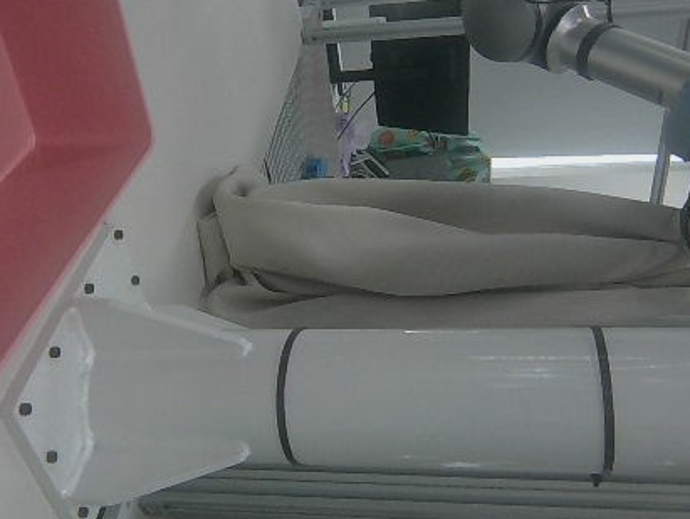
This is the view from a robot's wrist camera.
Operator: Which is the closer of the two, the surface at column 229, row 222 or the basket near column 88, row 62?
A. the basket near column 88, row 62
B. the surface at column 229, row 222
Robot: A. the basket near column 88, row 62
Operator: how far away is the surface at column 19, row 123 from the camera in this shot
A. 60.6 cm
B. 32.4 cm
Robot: A. 60.6 cm
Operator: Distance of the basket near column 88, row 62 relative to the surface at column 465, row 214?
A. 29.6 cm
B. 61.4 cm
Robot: B. 61.4 cm
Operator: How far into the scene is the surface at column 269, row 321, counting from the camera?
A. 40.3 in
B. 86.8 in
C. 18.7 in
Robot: A. 40.3 in
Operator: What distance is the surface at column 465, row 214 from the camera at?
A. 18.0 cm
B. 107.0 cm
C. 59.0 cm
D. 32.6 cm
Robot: B. 107.0 cm
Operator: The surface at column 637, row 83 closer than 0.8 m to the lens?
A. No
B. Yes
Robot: A. No
